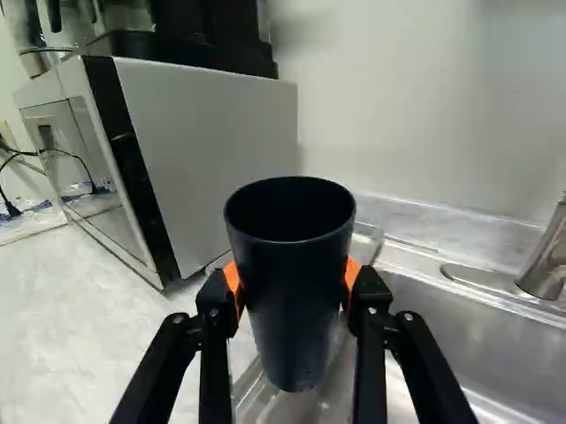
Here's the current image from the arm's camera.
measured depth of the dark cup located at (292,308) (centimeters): 11.8
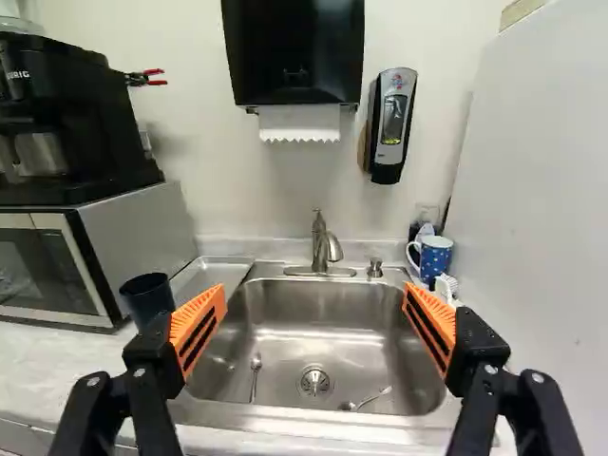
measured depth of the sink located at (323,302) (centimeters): 78.9
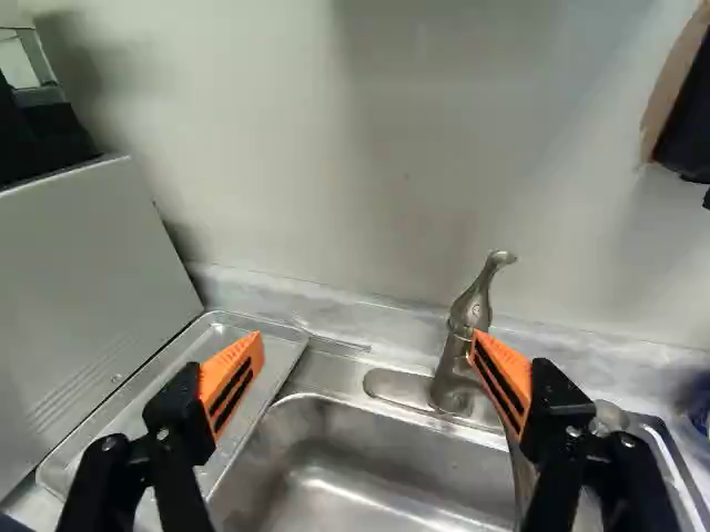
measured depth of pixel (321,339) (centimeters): 50.6
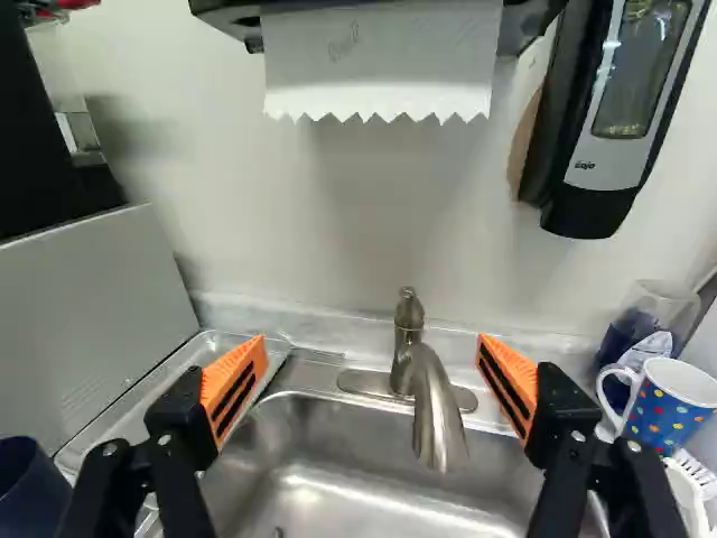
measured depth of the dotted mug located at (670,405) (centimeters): 32.7
